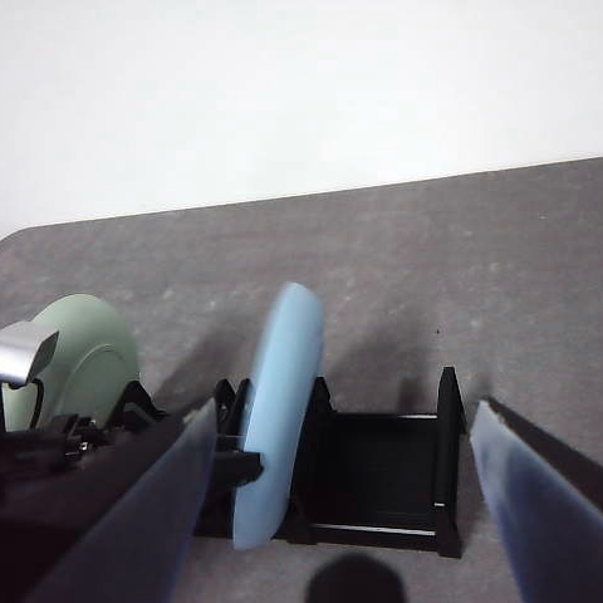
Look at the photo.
Suppose you drive the end effector forward by 400 mm. Would you still come up short of the blue plate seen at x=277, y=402? Reply YES or NO.
NO
Straight-line distance, gripper fingertips to the rack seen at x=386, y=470?
The gap is 370 mm.
In order to align with the blue plate, should the arm translate left or right?
The answer is left.
